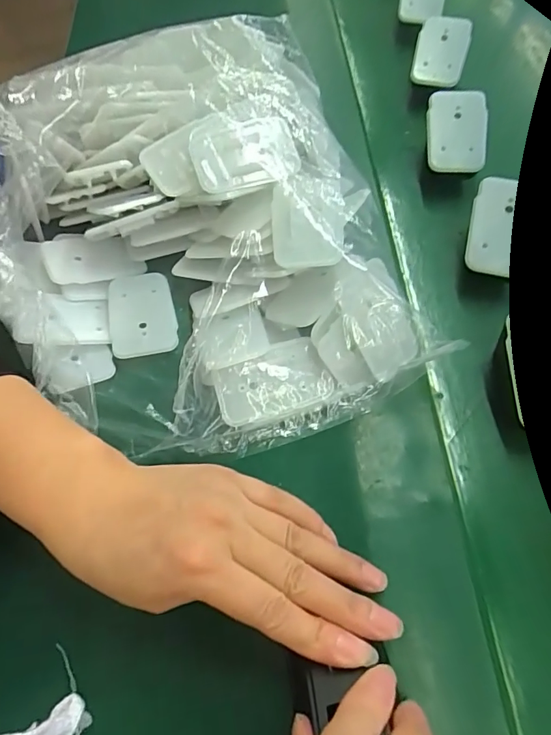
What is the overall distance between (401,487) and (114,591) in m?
0.155

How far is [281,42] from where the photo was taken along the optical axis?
352 mm

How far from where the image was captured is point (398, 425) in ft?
0.910

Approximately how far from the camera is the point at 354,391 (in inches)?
10.93

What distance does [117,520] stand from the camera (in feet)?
0.685

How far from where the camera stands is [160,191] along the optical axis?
0.315 m

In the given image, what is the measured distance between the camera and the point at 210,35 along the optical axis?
0.349 meters

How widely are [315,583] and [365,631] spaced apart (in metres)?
0.030

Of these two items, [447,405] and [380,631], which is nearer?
[380,631]

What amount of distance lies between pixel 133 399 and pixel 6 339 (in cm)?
8.9

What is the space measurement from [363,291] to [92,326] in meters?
0.184

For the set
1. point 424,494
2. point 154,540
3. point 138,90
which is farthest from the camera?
point 138,90

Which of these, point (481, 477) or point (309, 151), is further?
point (309, 151)

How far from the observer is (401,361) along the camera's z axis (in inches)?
10.93

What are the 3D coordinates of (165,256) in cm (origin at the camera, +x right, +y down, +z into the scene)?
(-8.2, -8.3, 34.7)

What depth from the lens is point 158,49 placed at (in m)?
0.342

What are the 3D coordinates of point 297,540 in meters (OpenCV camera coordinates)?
(0.011, 0.085, 0.227)

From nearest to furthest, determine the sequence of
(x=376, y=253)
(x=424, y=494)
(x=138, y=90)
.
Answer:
1. (x=424, y=494)
2. (x=376, y=253)
3. (x=138, y=90)

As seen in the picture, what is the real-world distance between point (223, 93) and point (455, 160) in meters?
0.174

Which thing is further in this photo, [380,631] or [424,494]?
[424,494]

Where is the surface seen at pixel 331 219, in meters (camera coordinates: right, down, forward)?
(0.034, -0.090, 0.282)

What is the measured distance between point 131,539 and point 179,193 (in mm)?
222

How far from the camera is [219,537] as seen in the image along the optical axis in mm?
206
